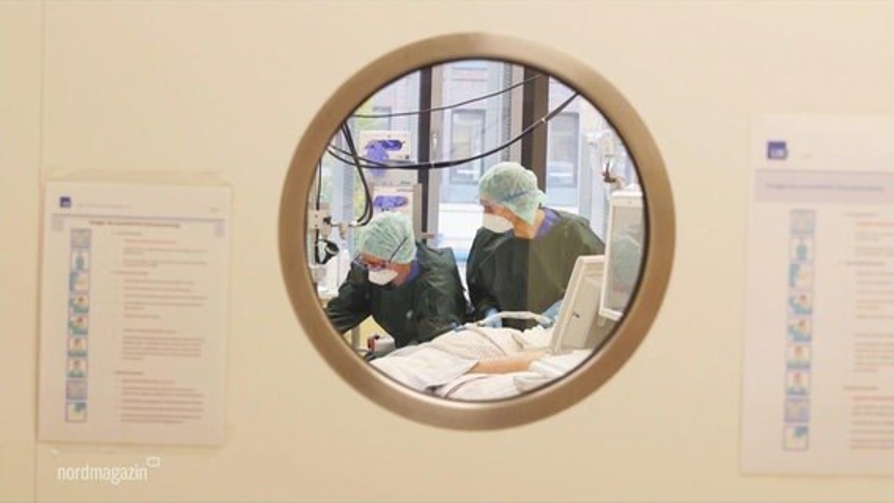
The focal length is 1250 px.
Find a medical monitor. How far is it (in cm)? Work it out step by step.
Pixel: (622, 252)
Edge pixels: (614, 319), (630, 190)
Apparent size = sqrt((630 - 614)^2 + (319 - 190)^2) = 130 px
Physical size: about 40.0 cm
Depth = focal length * physical size / apparent size = 1250 * 40.0 / 130 = 384.6 cm
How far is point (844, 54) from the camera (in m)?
3.134
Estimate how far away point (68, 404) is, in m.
3.125
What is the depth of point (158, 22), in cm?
309.5
